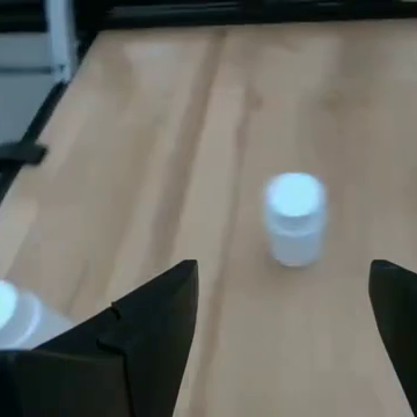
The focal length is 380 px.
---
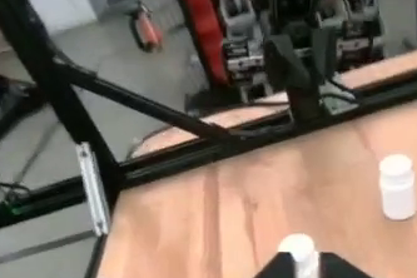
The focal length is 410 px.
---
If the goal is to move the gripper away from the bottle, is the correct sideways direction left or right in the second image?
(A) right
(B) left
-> B
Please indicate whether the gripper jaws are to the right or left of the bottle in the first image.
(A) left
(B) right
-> A
